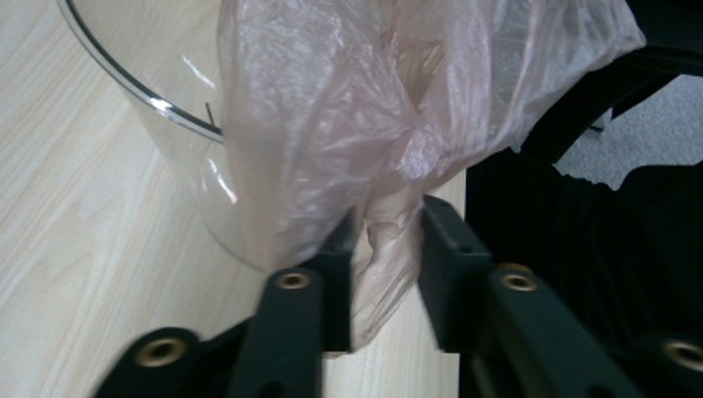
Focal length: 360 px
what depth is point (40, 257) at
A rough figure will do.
Around 21 centimeters
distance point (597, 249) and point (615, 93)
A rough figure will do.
Around 23 centimeters
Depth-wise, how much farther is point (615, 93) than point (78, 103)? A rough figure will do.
Around 18 centimeters
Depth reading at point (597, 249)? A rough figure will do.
Around 32 centimeters
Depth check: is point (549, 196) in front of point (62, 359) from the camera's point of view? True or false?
False
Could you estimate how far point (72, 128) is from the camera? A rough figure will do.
Around 25 centimeters
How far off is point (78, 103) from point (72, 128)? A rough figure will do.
Around 2 centimeters
